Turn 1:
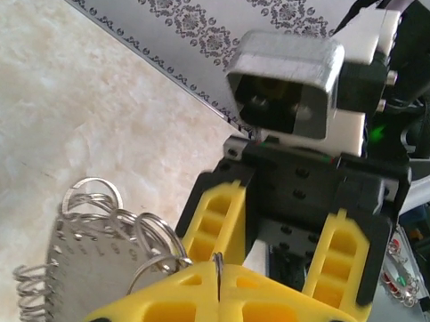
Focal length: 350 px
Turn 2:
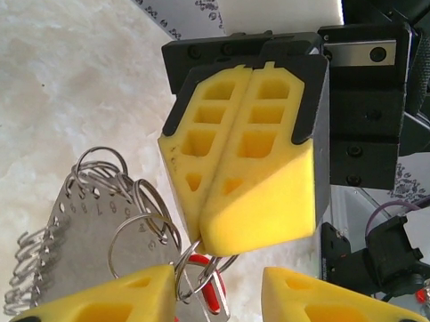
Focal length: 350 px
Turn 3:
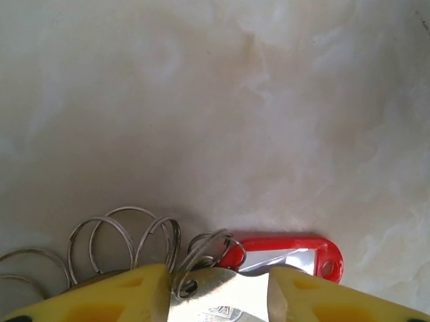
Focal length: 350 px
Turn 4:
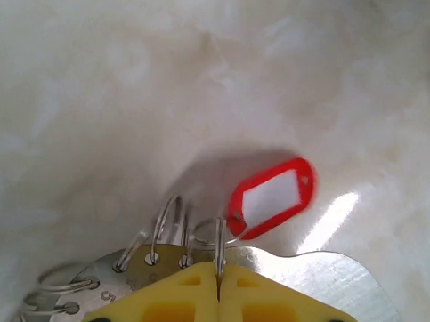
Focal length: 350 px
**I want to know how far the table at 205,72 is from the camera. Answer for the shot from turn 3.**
around 10.8 cm

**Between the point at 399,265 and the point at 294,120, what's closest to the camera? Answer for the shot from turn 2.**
the point at 294,120

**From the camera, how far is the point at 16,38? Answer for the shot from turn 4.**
around 11.8 cm

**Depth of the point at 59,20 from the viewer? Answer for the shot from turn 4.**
around 12.1 cm

